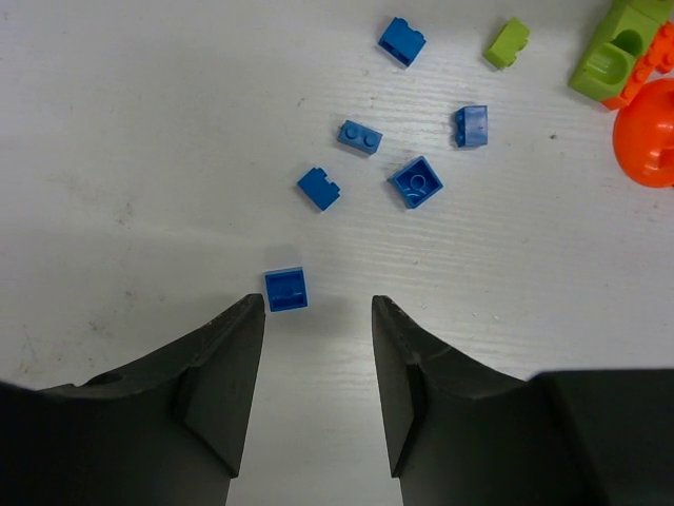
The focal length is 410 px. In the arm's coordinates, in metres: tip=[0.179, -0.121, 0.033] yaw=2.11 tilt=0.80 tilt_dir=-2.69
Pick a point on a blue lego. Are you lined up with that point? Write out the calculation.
Blue lego: at (285, 289)
Where the gripper would land, going straight down: (320, 290)
Error right in the image ≈ -0.014 m
Error up in the image ≈ 0.002 m
Image right, in the arm's axes = (cos(yaw), sin(yaw)) = (cos(2.11), sin(2.11)) = (-0.513, 0.858)
Image up, in the arm's axes = (-sin(yaw), cos(yaw)) = (-0.858, -0.513)
Move = error right × image right + error up × image up = -0.014 × (-0.513, 0.858) + 0.002 × (-0.858, -0.513) = (0.005, -0.013) m
Target = tip + move = (0.179, -0.121) + (0.005, -0.013) = (0.184, -0.134) m
Distance to move = √(0.005² + (-0.013)²) = 0.014 m
Lined up (within 0.02 m)? 0.014 < 0.02, so yes
